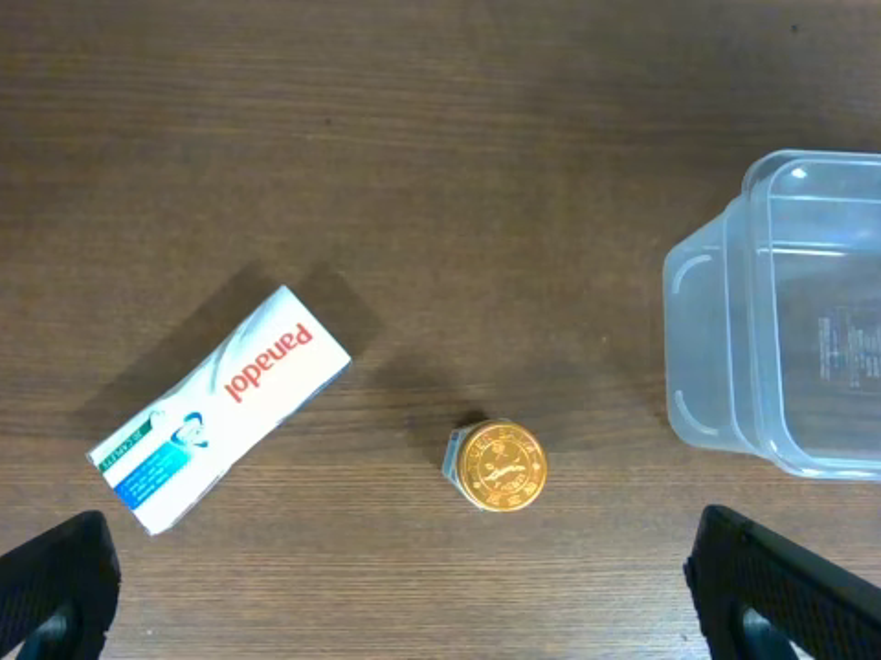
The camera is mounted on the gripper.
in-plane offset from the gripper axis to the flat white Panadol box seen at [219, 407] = 0.088 m to the left; 0.081 m down
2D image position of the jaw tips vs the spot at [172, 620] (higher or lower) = higher
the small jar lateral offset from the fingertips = 0.039 m to the right
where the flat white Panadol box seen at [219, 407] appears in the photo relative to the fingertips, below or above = above
